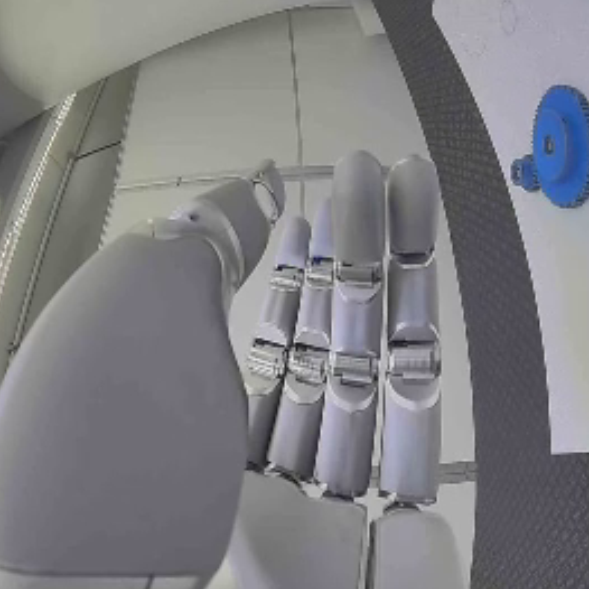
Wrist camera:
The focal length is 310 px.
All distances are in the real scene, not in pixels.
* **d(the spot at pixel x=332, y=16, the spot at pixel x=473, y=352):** 160.3 cm
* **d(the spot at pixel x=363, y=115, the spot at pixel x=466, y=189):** 100.3 cm
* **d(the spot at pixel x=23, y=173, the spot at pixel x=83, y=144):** 63.8 cm
